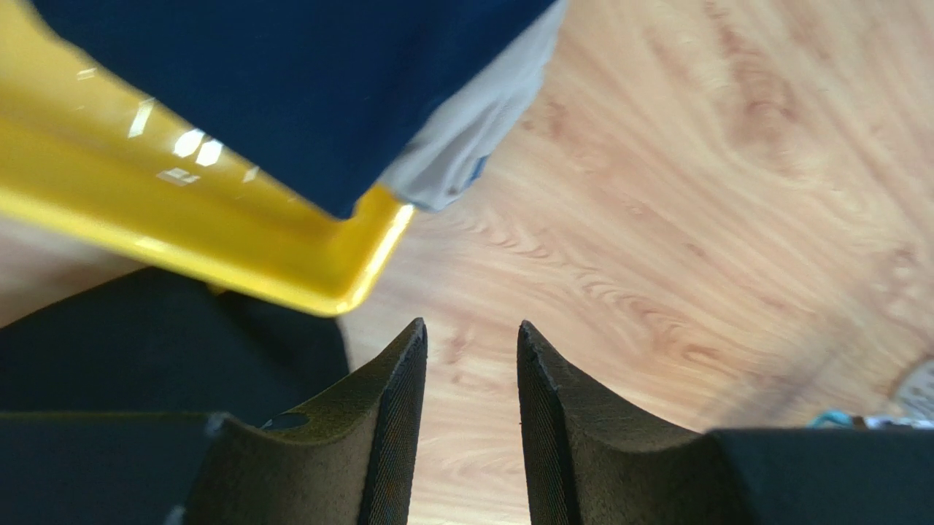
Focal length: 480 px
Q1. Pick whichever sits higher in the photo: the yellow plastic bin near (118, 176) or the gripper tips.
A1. the yellow plastic bin near (118, 176)

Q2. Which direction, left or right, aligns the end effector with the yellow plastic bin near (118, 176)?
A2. left

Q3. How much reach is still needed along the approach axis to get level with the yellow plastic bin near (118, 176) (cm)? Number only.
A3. 9.6

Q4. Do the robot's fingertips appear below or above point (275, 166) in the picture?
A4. below

